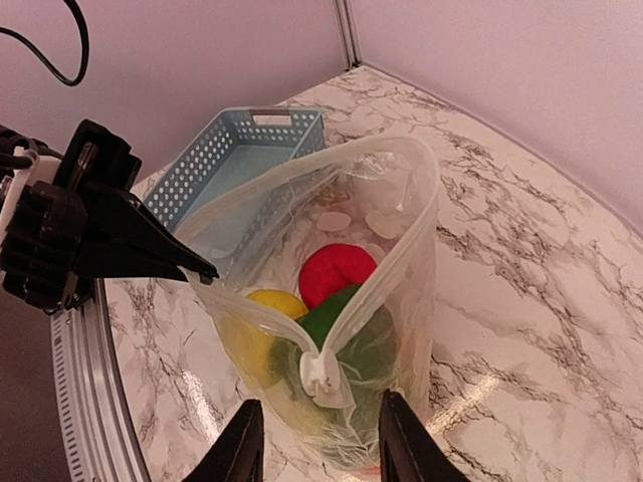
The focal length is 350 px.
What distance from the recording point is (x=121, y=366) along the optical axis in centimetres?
40.9

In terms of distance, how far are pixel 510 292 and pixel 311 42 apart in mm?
710

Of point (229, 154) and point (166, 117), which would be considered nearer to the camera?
point (229, 154)

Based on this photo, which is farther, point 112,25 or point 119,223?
point 112,25

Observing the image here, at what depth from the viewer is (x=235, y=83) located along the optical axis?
0.725 meters

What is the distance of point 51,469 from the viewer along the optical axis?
31.8cm

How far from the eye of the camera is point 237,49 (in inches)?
26.69

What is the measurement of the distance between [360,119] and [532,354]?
19.28 inches

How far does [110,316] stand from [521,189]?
65.0 centimetres

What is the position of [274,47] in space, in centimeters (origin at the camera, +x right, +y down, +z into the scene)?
(-8.9, -44.1, 71.7)

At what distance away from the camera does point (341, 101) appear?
675 millimetres

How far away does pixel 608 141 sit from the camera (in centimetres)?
35.2

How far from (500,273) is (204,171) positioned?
0.493 m

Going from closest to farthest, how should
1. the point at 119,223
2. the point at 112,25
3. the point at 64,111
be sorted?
the point at 119,223
the point at 112,25
the point at 64,111

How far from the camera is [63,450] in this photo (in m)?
0.337

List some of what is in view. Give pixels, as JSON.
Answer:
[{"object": "white slider", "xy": [324, 374]}]

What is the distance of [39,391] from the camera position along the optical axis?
404 mm

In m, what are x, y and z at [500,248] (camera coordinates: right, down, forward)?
(0.236, 0.013, 0.394)
